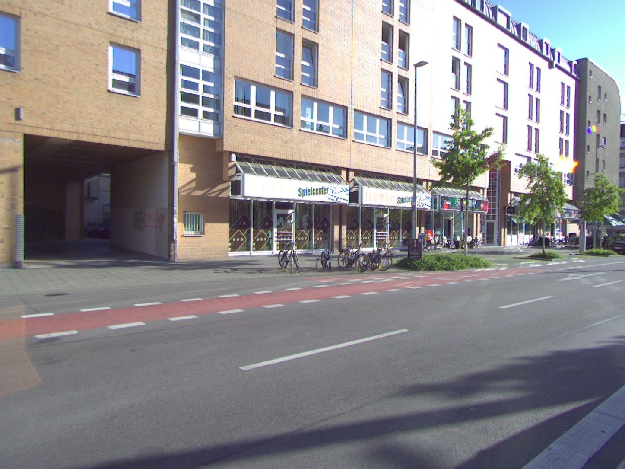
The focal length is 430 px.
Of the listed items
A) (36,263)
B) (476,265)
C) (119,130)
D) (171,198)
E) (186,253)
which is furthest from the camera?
(476,265)

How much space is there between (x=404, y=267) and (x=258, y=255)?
7093mm

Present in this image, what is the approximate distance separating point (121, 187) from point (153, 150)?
533cm

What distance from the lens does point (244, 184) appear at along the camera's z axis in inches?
746

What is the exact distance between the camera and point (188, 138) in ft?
60.3

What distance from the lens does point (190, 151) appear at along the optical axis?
1846cm

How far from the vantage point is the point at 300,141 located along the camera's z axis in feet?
70.8

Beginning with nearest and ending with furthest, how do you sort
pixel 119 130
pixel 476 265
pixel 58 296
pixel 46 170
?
pixel 58 296
pixel 119 130
pixel 476 265
pixel 46 170

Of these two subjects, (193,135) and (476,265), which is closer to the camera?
(193,135)

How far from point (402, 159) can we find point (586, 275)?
13.5 m

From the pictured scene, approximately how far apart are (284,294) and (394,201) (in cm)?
1664

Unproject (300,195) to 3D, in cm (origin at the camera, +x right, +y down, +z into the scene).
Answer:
(-58, -184, 2103)

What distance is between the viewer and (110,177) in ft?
77.1

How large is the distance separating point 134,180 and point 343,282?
12.7m

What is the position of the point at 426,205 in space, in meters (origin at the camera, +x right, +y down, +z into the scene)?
(7.41, -1.78, 28.06)

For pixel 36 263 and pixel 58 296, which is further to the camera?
pixel 36 263

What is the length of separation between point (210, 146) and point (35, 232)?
1443 centimetres

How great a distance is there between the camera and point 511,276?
15179 mm

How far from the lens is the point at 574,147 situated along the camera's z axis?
46131 millimetres

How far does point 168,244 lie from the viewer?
17.4 meters

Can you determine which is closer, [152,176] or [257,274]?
[257,274]

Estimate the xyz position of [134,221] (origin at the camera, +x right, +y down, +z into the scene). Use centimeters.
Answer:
(-851, -61, 2044)

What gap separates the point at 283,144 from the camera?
2084cm
